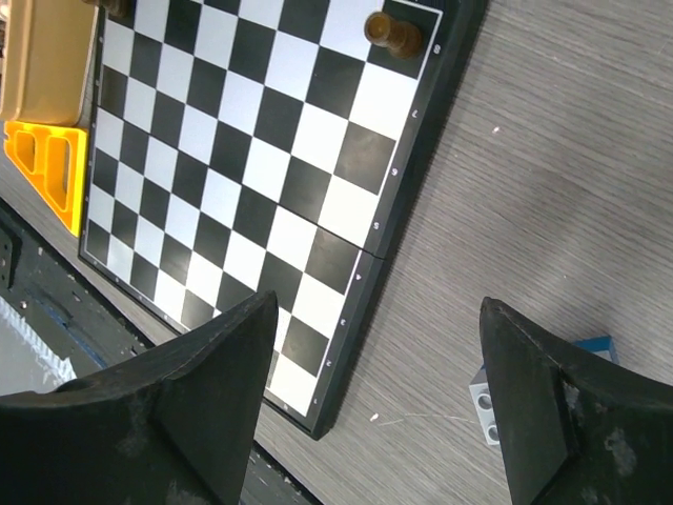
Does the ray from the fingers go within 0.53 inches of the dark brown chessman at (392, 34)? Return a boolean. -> False
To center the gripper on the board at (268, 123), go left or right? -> Left
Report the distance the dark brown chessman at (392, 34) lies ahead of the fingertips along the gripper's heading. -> 5 inches
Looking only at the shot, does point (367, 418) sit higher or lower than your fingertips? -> Lower
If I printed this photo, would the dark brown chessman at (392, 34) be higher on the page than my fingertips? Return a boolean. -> True
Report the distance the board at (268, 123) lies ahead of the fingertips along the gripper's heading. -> 6 inches
